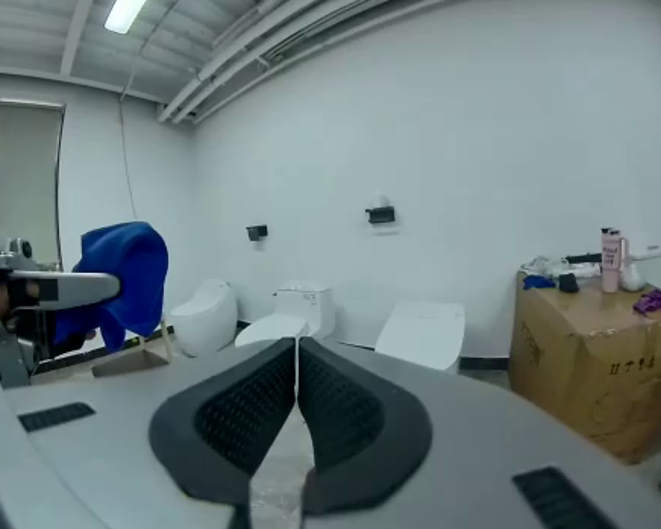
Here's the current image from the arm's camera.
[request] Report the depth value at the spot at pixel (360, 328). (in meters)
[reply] 1.737 m.
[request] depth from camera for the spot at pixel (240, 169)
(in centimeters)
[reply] 196.9 cm.
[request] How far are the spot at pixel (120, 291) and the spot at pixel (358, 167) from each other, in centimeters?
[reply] 154.1 cm.
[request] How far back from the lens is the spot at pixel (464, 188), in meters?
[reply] 1.232 m.
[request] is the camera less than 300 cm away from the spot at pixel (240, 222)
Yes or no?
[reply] Yes.
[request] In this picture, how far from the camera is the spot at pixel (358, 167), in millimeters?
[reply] 1485 mm.
